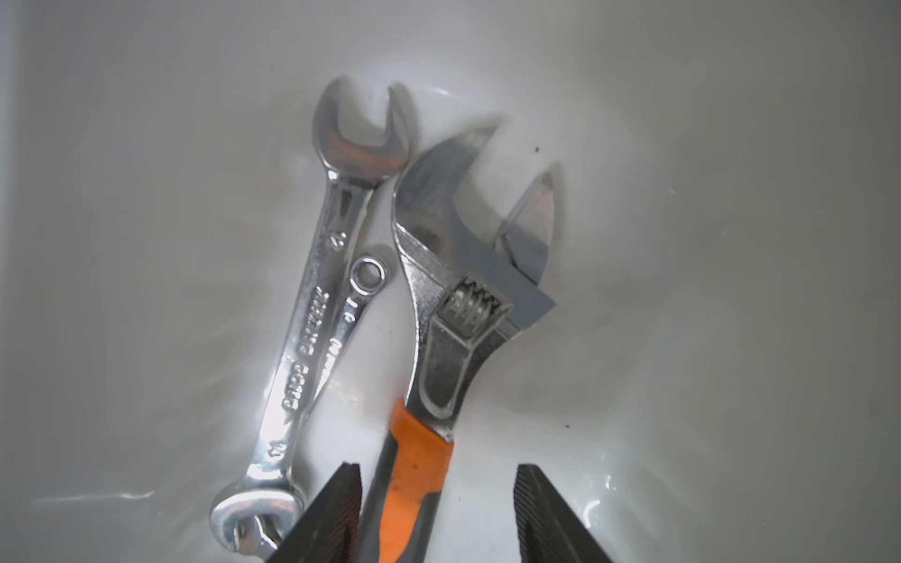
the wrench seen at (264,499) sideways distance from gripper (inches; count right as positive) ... -3
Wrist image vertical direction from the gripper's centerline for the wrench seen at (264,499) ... down
